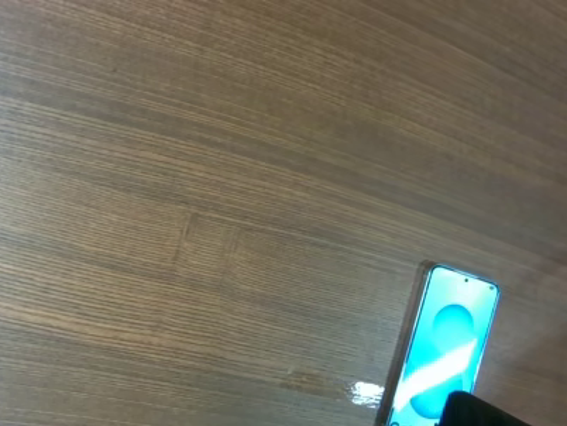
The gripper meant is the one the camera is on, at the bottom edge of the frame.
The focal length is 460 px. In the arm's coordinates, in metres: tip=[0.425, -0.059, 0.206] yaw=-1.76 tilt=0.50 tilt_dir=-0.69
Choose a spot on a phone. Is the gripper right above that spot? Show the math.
Phone: pixel (460, 296)
Where the gripper would land: (136, 297)
Offset right in the picture ≈ 0.256 m
Offset up in the picture ≈ -0.005 m
Picture right, in the arm's axes = (cos(yaw), sin(yaw)) = (cos(-1.76), sin(-1.76)) = (-0.188, -0.982)
Picture up, in the arm's axes = (-sin(yaw), cos(yaw)) = (0.982, -0.188)
Move = offset right * picture right + offset up * picture up = 0.256 * (-0.188, -0.982) + (-0.005) * (0.982, -0.188) = (-0.053, -0.250) m
Goal = tip + move = (0.425, -0.059) + (-0.053, -0.250) = (0.372, -0.309) m
Length of the move = sqrt((-0.053)^2 + (-0.250)^2) = 0.256 m
Lined up (within 0.02 m)? 0.256 >= 0.02, so no
